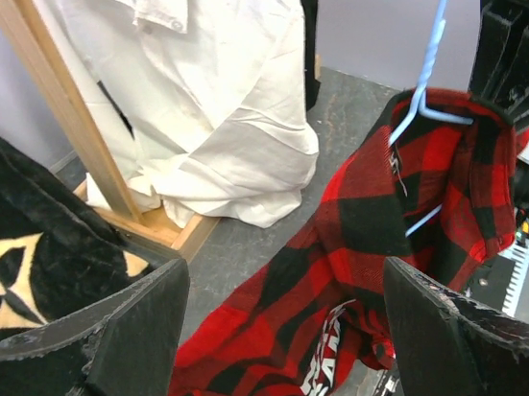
What is the distance between the camera and the shirt @ (451, 164) in m? 0.277
Which direction and how far sideways to align the fingertips with the shirt @ (451, 164) in m? Count left as positive. -0.123
